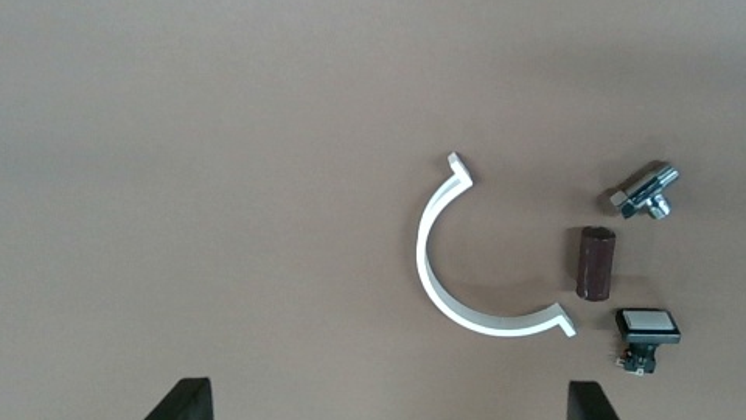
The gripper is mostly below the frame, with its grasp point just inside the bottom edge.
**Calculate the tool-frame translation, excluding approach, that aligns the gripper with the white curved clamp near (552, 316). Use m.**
Shift 0.124 m to the right and 0.090 m down.

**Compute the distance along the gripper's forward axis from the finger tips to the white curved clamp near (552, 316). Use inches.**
I'd say 15.1 in.

